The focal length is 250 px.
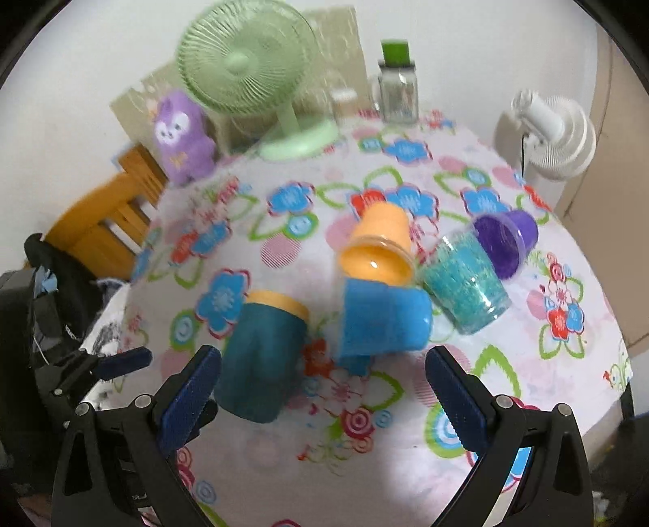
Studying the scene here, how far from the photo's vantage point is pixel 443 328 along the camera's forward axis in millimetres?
217

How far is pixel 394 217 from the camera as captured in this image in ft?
0.755

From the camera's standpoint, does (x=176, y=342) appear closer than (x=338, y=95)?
Yes

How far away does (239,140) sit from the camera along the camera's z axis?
527 mm

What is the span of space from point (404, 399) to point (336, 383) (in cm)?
6.3

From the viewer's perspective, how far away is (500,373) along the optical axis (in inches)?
6.99

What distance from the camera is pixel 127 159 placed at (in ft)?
1.376

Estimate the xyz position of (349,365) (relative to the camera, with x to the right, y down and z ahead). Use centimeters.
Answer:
(2.5, 8.1, 22.0)

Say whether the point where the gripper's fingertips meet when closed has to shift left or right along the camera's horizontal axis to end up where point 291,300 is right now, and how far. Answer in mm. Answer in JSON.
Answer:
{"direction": "left", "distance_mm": 27}

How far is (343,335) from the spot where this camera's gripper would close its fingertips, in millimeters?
53

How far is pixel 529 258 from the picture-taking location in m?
0.227

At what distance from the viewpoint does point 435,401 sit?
0.184m

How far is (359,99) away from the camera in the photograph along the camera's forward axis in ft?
1.607

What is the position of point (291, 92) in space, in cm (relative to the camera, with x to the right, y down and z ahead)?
(-4.9, -28.7, 30.7)

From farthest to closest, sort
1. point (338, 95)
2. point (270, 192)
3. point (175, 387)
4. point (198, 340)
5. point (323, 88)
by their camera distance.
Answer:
point (323, 88)
point (338, 95)
point (270, 192)
point (198, 340)
point (175, 387)

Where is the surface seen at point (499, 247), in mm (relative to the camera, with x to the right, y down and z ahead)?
(167, -28, 191)

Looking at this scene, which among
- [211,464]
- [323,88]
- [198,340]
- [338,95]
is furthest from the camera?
[323,88]

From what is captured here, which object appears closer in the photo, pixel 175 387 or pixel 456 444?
pixel 175 387

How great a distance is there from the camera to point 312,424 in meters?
0.196

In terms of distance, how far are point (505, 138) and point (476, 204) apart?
650mm

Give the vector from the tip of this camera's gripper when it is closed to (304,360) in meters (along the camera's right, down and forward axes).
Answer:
(-0.019, 0.043, 0.102)

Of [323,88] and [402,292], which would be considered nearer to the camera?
[402,292]

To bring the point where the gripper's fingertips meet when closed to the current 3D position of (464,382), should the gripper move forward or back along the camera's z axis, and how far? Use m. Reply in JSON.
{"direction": "back", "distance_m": 0.052}

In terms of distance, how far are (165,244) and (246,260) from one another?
0.202 meters

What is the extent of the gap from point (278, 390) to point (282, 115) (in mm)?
463

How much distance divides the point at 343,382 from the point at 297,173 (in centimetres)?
33.5

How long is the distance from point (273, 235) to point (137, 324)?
0.256 metres
